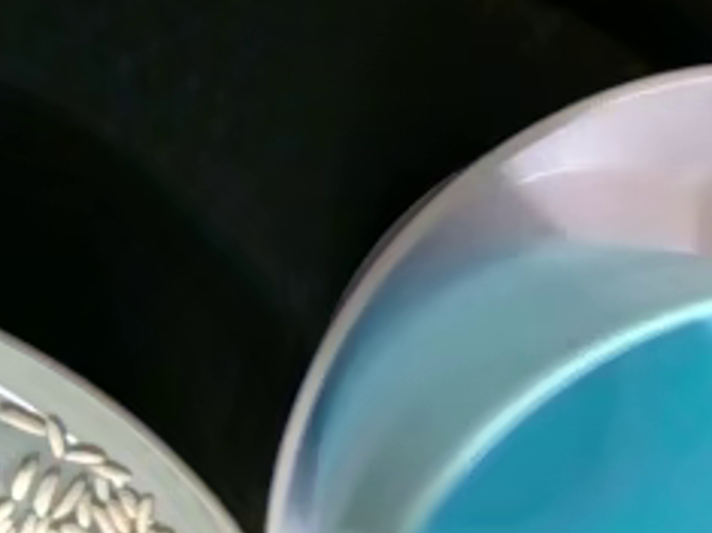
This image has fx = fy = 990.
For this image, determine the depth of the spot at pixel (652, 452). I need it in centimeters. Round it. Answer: 16 centimeters
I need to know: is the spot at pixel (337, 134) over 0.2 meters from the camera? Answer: no
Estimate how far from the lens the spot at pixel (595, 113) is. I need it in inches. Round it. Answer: 4 inches
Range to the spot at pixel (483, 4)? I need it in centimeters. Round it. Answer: 15 centimeters
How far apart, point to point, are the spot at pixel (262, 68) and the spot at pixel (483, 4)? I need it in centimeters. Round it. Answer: 4 centimeters
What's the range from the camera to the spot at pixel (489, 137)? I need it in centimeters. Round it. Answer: 16 centimeters
